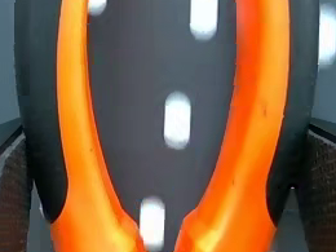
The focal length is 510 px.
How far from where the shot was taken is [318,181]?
0.294 ft

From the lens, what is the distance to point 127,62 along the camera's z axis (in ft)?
0.354

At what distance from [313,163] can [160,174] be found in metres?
0.033

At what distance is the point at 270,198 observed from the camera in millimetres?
89

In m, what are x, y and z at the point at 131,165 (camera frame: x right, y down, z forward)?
(-0.008, 0.008, 0.110)

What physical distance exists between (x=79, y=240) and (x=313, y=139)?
4.3cm

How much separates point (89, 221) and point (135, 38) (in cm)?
4.1

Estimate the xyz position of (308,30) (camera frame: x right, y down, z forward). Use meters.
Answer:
(0.023, -0.016, 0.085)

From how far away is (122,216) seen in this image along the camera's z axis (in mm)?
88

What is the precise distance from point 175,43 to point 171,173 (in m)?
0.028

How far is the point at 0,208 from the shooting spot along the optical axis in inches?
2.80

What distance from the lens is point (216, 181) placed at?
0.092m

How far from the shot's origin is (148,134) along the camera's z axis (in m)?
0.110

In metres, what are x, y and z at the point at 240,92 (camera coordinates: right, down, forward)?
(0.012, -0.006, 0.090)

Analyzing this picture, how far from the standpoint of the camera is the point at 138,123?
0.109 metres

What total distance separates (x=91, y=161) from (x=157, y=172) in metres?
0.028

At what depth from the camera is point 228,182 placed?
0.088m
